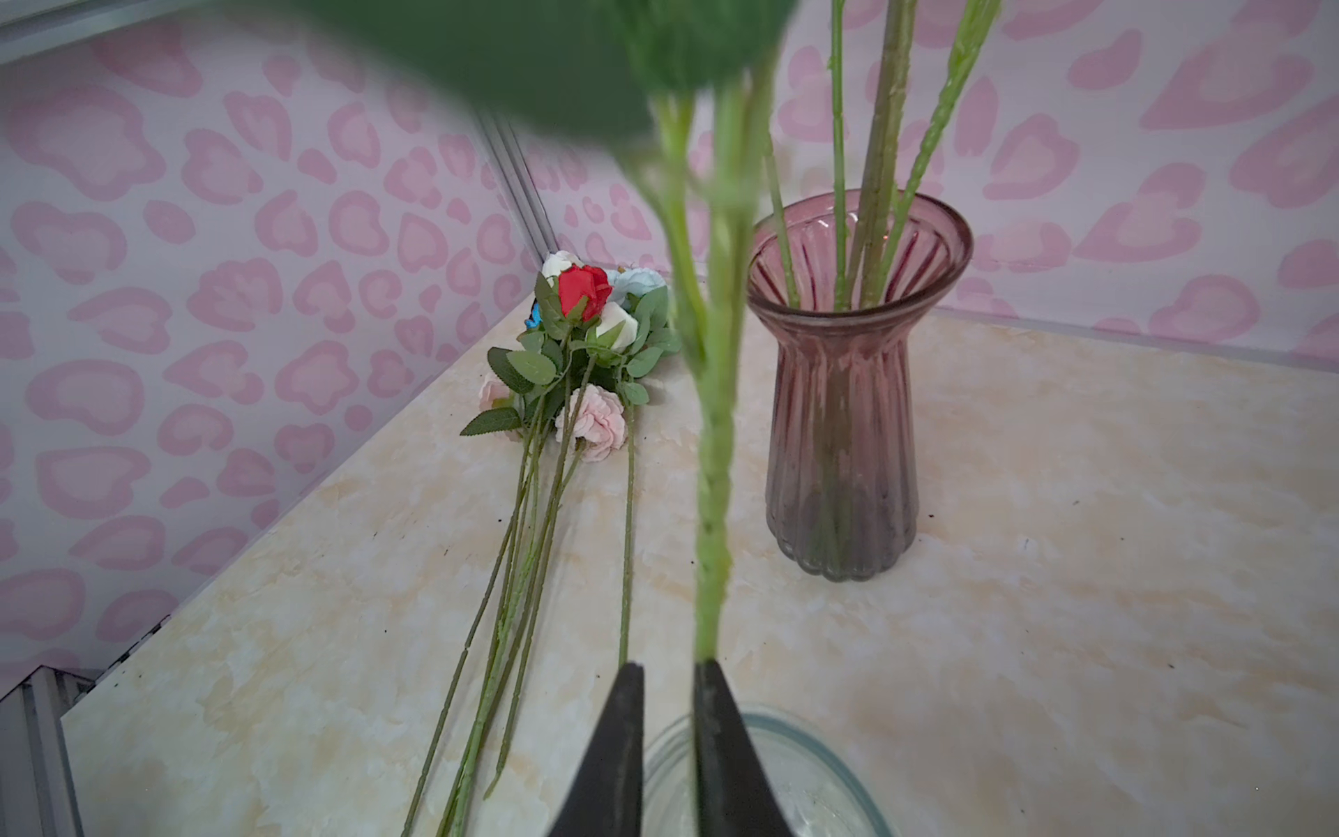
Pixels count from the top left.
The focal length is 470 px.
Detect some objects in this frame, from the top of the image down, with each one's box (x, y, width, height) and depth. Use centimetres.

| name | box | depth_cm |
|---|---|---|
| purple glass vase | [748, 193, 224, 388] | 26.8 |
| red artificial rose | [557, 265, 55, 57] | 46.3 |
| blue artificial rose | [609, 267, 57, 40] | 53.4 |
| white artificial rose | [595, 301, 43, 51] | 47.7 |
| pink artificial rose | [479, 376, 43, 66] | 47.8 |
| pink artificial rose | [556, 385, 71, 77] | 44.3 |

